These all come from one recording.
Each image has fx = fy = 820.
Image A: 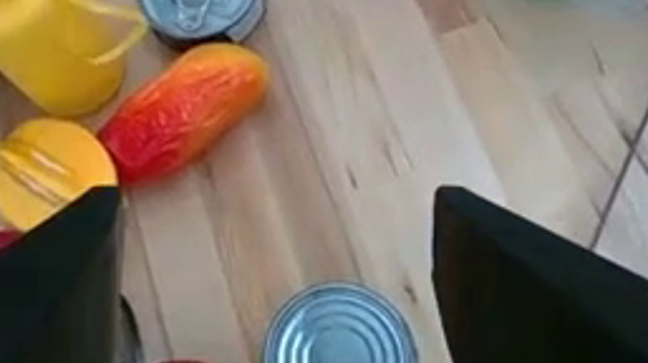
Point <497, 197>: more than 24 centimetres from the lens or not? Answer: yes
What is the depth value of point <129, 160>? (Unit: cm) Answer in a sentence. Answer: I'd say 49.0 centimetres.
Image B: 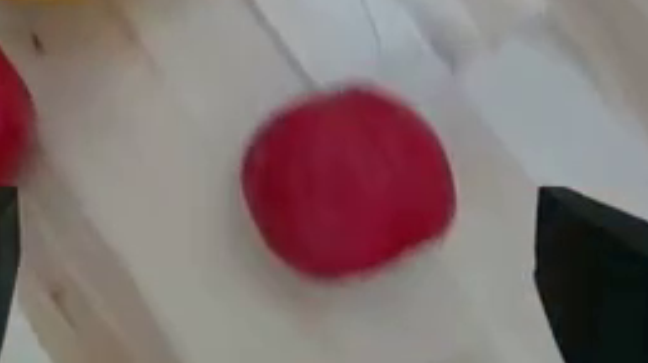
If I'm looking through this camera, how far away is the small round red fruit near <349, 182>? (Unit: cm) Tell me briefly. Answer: Around 24.2 centimetres.
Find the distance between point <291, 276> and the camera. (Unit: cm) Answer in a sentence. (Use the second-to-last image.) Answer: I'd estimate 51.0 centimetres.
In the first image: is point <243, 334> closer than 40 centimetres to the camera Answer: no
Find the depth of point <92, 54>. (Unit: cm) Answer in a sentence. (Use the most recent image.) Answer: It's 29.4 centimetres away.
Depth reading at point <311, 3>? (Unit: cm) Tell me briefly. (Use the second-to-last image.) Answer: 55.6 centimetres, roughly.
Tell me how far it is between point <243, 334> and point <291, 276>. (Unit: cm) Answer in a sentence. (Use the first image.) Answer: The distance is about 4.5 centimetres.
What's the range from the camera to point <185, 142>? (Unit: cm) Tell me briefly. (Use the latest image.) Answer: Depth: 29.6 centimetres.
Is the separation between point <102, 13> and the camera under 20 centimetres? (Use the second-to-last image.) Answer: no
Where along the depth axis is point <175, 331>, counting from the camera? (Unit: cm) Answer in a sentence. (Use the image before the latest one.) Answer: I'd say 50.5 centimetres.
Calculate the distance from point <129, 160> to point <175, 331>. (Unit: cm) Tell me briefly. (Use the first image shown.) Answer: approx 10.8 centimetres
